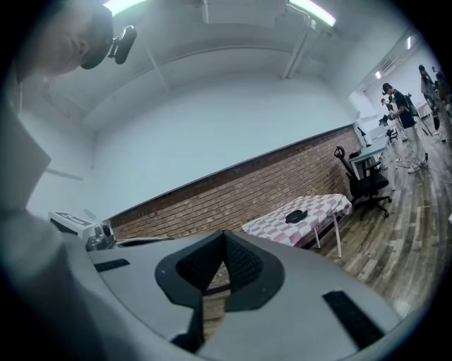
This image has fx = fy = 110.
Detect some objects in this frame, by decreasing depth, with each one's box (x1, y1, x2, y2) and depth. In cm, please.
1. pink checkered tablecloth: [242, 194, 352, 246], 81.4 cm
2. black round object: [285, 210, 307, 224], 71.7 cm

